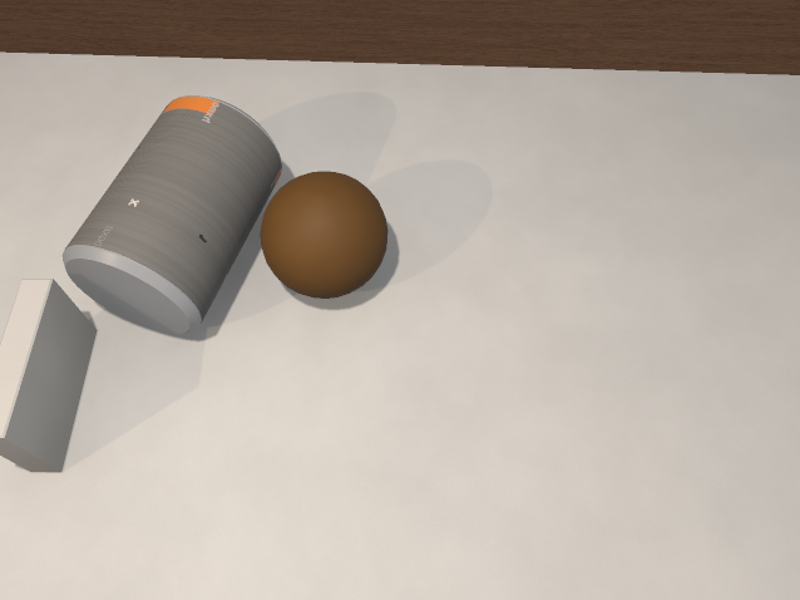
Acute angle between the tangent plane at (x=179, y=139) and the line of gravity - 90 degrees
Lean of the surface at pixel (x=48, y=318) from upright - 1 degree
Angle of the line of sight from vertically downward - 29 degrees
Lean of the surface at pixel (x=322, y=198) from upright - 85 degrees
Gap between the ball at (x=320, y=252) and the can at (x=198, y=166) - 0.007 m
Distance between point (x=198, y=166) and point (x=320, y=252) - 0.075 m
